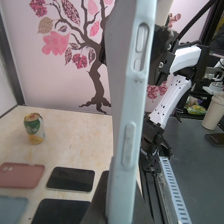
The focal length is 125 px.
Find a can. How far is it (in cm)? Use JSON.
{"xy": [34, 129], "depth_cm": 49.8}
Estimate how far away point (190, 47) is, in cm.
39.4
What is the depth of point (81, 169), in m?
0.454
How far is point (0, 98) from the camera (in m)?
0.718
